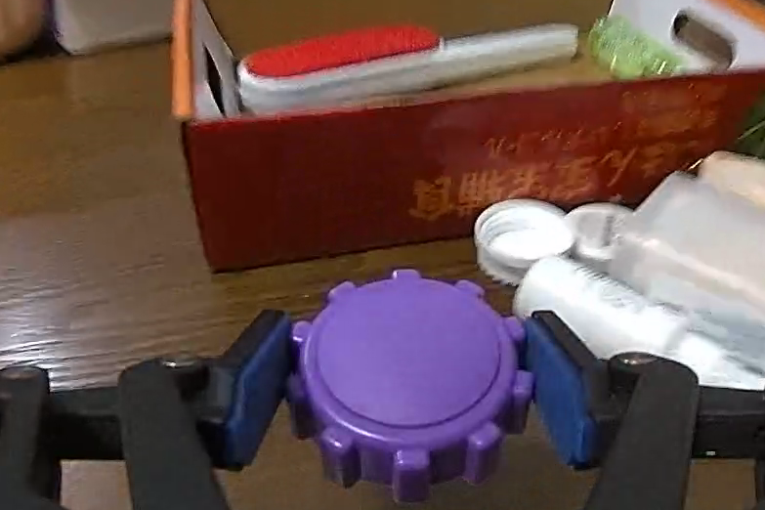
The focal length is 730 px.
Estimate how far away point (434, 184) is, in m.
0.304
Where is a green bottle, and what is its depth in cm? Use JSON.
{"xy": [625, 50], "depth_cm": 47.1}
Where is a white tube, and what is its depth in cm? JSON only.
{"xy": [601, 304], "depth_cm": 24.6}
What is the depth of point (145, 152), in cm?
38.6
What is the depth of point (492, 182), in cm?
31.2
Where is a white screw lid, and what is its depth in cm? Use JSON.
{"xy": [520, 233], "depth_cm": 29.4}
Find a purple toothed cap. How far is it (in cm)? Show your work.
Position in the image: (407, 382)
Edge pixels: (295, 411), (520, 360)
Span in the image = sqrt((520 - 295)^2 + (411 - 360)^2) = 231 px
Actual span ≈ 4.5 cm
Depth = focal length * actual span / span in the image = 730 * 4.5 / 231 = 14.2 cm
